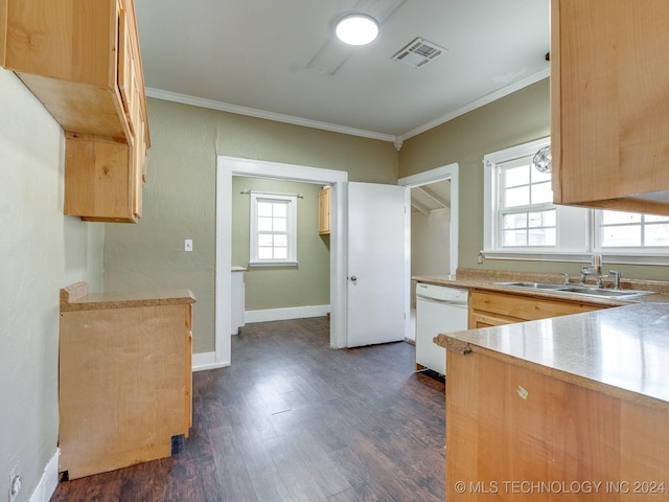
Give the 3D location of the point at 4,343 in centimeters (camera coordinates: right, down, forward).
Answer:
(-115, 32, 116)

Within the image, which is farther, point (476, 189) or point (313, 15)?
point (476, 189)

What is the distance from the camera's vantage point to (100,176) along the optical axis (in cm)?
183

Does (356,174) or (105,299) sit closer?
(105,299)

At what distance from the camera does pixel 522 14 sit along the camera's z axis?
2.03 metres

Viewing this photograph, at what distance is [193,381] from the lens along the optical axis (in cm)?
292

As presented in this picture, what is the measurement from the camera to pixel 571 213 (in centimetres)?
257

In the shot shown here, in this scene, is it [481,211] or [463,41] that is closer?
[463,41]

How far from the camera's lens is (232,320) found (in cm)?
439

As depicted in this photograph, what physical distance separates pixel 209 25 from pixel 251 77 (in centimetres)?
66

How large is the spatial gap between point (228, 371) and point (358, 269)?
1.75 meters

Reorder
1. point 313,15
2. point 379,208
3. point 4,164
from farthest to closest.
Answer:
point 379,208 > point 313,15 > point 4,164

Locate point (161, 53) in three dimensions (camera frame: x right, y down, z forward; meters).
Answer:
(-1.28, -1.46, 2.46)

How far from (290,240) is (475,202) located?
10.4 feet

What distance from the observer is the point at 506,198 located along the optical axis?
10.1 feet

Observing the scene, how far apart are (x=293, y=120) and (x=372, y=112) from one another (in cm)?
87

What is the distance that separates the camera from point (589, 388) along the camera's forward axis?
25.7 inches

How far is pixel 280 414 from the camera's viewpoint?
233 centimetres

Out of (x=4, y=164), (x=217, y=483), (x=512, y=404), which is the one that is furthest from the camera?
(x=217, y=483)

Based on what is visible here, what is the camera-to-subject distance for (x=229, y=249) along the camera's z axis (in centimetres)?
337

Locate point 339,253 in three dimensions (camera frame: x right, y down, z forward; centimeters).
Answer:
(6, 3, 393)

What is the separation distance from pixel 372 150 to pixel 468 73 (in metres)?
1.60

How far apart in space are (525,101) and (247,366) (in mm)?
3483
